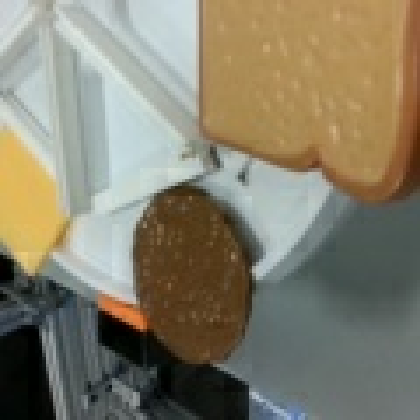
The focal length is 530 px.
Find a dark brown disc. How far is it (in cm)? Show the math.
Pixel: (194, 271)
Opposite edges: (175, 191), (209, 363)
Size in pixels = √((209 − 175)² + (363 − 191)²) = 175 px
Real size ≈ 6.9 cm
Depth = focal length × real size ÷ size in pixels = 530 × 6.9 ÷ 175 = 20.9 cm
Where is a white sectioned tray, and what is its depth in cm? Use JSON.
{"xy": [281, 218], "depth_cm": 18.5}
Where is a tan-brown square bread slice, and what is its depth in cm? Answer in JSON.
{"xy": [330, 85], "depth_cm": 13.2}
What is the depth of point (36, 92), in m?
0.260
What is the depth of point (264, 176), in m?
0.185
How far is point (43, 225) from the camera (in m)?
0.278
